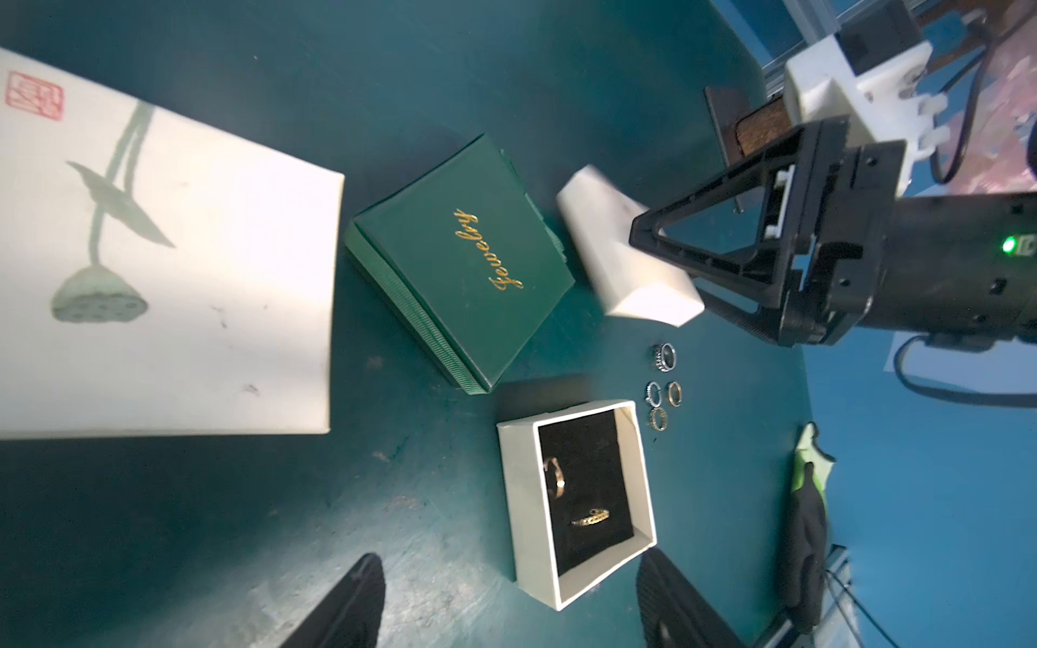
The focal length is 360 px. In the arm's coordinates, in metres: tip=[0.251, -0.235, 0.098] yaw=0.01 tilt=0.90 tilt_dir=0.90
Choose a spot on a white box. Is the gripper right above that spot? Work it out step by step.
White box: pixel (556, 590)
Going straight down, the gripper lands at: (395, 493)
Offset right in the picture ≈ 0.067 m
Offset up in the picture ≈ -0.044 m
Picture right, in the arm's axes = (cos(yaw), sin(yaw)) = (cos(0.01), sin(0.01)) = (1.000, 0.010)
Picture up, in the arm's axes = (-sin(yaw), cos(yaw)) = (-0.010, 1.000)
Move = offset right × picture right + offset up × picture up = 0.067 × (1.000, 0.010) + (-0.044) × (-0.010, 1.000) = (0.067, -0.043) m
Goal = tip + move = (0.251, -0.235) + (0.067, -0.043) = (0.318, -0.278) m
Distance to move = √(0.067² + (-0.043)²) = 0.080 m
Lined up (within 0.02 m)? 0.080 ≥ 0.02, so no
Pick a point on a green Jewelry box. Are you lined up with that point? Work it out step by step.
Green Jewelry box: pixel (455, 246)
Going straight down, the gripper lands at: (395, 493)
Offset right in the picture ≈ 0.008 m
Offset up in the picture ≈ 0.099 m
Picture right, in the arm's axes = (cos(yaw), sin(yaw)) = (cos(0.01), sin(0.01)) = (1.000, 0.010)
Picture up, in the arm's axes = (-sin(yaw), cos(yaw)) = (-0.010, 1.000)
Move = offset right × picture right + offset up × picture up = 0.008 × (1.000, 0.010) + 0.099 × (-0.010, 1.000) = (0.007, 0.099) m
Goal = tip + move = (0.251, -0.235) + (0.007, 0.099) = (0.258, -0.136) m
Distance to move = √(0.007² + 0.099²) = 0.099 m
Lined up (within 0.02 m)? 0.099 ≥ 0.02, so no
